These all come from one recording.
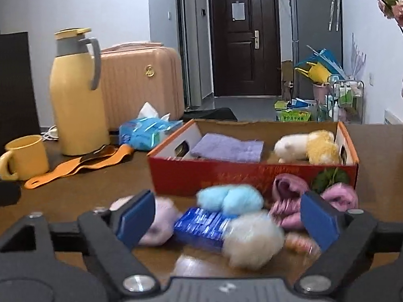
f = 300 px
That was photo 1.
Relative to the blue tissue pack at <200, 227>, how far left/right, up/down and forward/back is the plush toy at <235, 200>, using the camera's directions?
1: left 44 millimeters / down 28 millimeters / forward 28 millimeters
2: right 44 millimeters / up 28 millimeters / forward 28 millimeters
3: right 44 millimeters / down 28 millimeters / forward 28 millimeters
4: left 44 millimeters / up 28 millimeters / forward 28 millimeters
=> 2
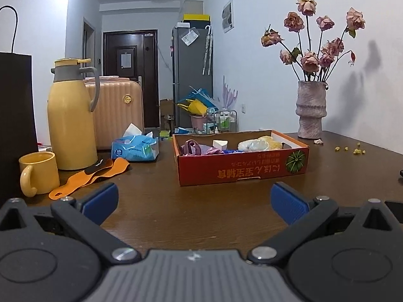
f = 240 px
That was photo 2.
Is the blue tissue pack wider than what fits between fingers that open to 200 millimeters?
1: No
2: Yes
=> 1
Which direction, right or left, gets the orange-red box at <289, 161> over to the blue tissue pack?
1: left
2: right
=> 1
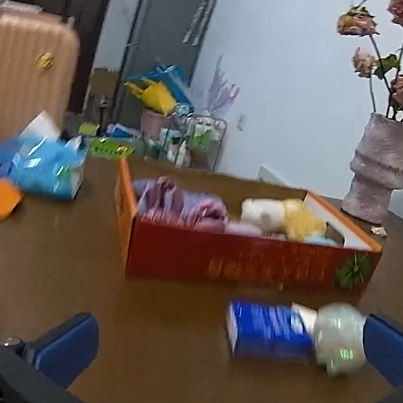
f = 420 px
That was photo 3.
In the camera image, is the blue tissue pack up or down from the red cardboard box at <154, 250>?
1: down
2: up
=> 1
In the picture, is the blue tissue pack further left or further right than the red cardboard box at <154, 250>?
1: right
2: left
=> 1
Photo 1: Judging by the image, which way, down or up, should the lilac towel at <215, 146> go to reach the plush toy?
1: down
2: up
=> 1
